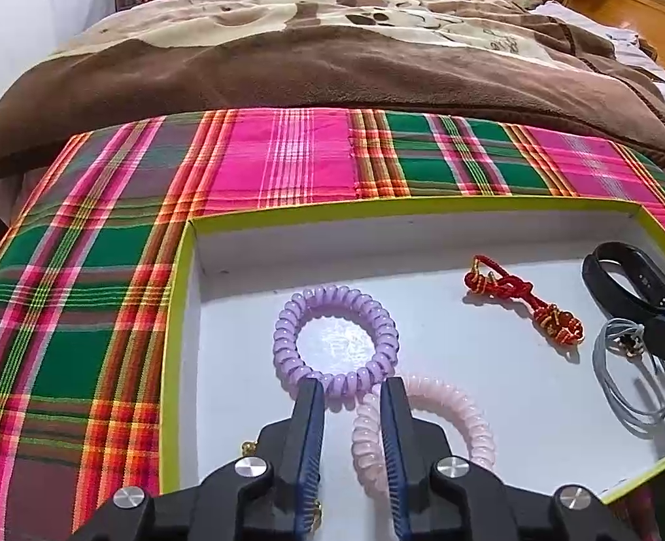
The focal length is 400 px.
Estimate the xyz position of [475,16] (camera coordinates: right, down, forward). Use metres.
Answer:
(0.446, -0.829, 1.050)

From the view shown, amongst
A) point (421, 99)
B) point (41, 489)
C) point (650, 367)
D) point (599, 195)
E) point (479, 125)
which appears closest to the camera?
point (41, 489)

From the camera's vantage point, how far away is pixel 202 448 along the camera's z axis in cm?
13.2

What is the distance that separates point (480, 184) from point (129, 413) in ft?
0.825

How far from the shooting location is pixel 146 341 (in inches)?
6.52

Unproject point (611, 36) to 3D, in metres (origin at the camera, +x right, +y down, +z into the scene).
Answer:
(1.121, -0.983, 1.147)

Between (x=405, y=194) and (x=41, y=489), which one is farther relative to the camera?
(x=405, y=194)

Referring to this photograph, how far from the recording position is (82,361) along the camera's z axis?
15.5 centimetres

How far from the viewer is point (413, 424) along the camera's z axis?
94 mm

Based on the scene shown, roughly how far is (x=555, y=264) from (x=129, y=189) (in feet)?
0.903

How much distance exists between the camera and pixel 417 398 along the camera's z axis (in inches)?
5.71

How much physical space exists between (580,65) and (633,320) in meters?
1.097

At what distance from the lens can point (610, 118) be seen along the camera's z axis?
625 millimetres

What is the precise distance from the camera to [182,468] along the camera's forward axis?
0.110 meters

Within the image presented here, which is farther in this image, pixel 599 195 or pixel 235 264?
pixel 599 195

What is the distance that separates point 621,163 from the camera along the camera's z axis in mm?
322
